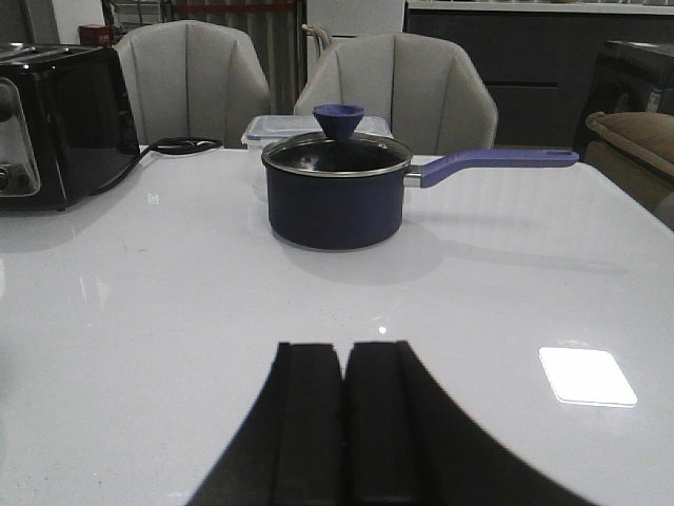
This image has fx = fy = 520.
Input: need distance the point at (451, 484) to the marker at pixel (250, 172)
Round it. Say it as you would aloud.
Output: Can't see any marker
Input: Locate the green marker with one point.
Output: Not in the image
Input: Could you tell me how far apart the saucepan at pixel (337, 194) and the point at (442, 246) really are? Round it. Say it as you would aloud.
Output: Fifteen centimetres
